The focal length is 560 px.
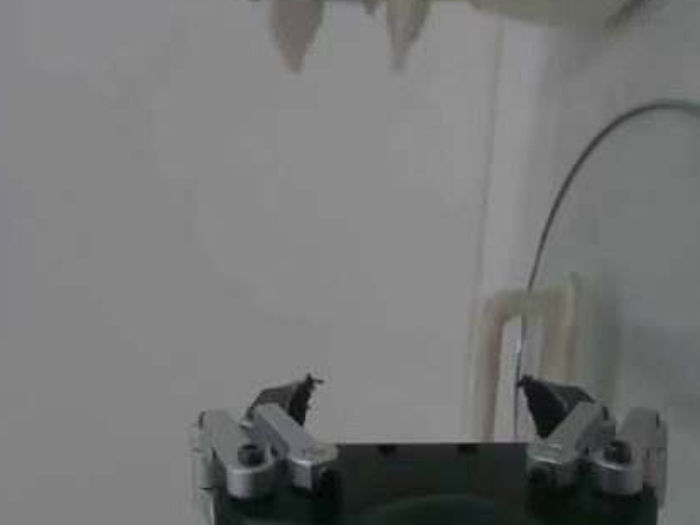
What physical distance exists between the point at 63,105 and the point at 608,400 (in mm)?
585

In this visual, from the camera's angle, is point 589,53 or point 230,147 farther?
point 230,147

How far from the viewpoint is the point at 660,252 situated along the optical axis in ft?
0.819

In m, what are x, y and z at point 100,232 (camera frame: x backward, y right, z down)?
(-0.607, -0.263, -0.032)

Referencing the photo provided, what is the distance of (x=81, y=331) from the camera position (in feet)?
2.009

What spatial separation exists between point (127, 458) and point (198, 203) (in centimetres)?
29.0

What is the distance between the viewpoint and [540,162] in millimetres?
429

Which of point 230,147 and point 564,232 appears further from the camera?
point 230,147

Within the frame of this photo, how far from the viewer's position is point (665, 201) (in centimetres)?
24.9

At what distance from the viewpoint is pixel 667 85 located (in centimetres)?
25.6

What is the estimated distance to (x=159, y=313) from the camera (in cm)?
61.5

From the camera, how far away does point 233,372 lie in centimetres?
62.2

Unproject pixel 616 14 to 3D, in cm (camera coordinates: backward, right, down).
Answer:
(-31.3, 15.7, -14.5)

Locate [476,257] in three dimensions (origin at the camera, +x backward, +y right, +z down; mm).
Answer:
(-611, 142, -6)

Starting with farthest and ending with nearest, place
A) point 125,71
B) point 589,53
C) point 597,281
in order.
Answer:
point 125,71 → point 589,53 → point 597,281

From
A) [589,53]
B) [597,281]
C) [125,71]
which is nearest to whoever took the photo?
[597,281]

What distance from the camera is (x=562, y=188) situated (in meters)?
0.375

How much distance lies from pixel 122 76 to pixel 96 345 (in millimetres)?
286

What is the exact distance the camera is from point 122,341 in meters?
0.615

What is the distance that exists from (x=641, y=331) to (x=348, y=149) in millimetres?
414

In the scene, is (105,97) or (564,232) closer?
(564,232)

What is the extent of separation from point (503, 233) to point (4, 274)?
20.31 inches

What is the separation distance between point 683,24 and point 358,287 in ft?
1.394
